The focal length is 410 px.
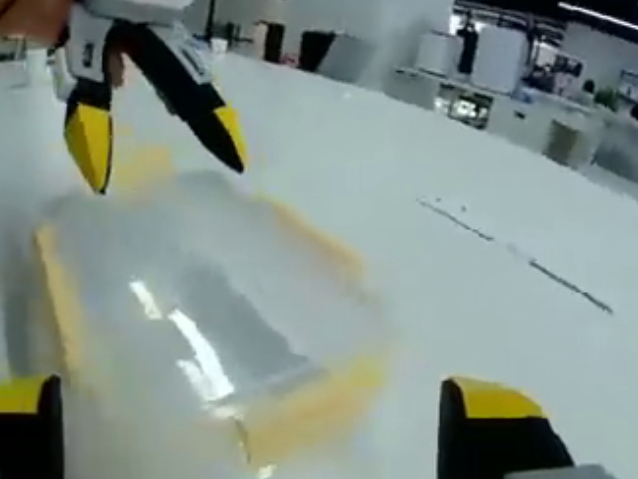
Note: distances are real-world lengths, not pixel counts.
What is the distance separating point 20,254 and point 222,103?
0.718 feet

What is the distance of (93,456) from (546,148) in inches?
98.45

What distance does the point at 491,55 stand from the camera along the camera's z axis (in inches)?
87.87

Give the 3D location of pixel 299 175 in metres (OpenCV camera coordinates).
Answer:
(-0.025, -0.085, 0.547)

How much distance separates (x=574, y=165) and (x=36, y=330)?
252.4cm

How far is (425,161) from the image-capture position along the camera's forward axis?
696 millimetres

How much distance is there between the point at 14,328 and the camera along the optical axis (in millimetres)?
219

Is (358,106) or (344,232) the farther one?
(358,106)

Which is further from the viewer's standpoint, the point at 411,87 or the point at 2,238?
the point at 411,87

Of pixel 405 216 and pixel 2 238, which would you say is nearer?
pixel 2 238

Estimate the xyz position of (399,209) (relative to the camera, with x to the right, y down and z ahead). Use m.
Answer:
(0.100, -0.036, 0.503)

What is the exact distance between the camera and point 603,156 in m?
1.733

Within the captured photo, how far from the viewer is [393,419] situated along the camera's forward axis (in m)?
0.229

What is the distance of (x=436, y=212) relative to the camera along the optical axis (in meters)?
0.510

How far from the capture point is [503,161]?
0.817 m

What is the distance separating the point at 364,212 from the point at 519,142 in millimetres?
2119

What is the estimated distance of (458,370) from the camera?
0.274 meters
